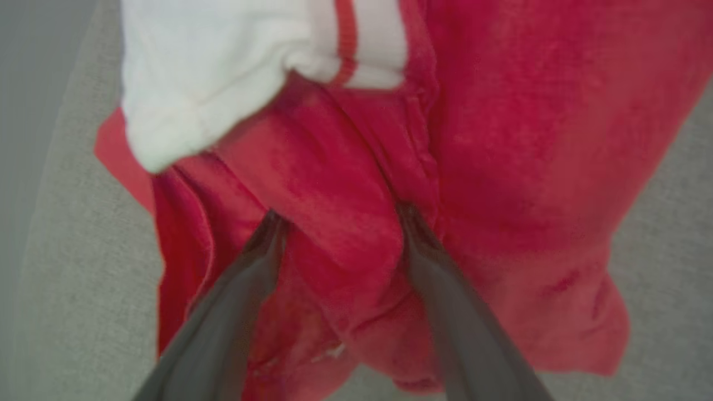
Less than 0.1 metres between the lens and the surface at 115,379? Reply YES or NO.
NO
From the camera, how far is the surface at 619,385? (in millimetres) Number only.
99
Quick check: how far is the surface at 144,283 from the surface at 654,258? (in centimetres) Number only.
22.2
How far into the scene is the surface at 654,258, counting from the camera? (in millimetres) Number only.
98
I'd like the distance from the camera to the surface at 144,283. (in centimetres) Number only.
13.1
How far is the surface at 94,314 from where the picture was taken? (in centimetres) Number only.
13.8
